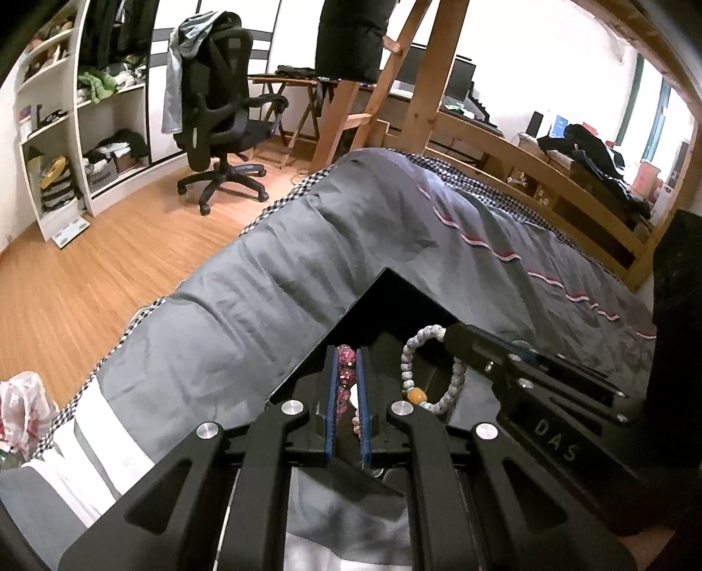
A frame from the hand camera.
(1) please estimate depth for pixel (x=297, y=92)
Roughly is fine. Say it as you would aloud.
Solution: One hundred seventy-nine centimetres
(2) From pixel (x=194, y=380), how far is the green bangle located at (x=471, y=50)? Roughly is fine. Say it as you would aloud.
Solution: Not in view
